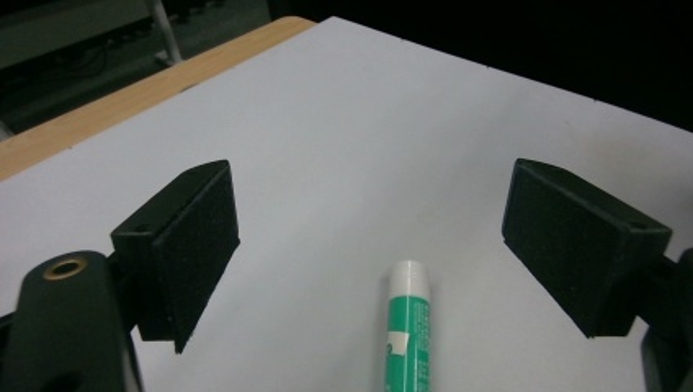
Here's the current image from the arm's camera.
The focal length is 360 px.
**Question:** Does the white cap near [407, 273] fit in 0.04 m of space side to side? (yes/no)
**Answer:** yes

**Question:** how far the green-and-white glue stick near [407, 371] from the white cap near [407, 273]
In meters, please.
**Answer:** about 0.058 m

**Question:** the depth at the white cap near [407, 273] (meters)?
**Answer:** about 0.224 m

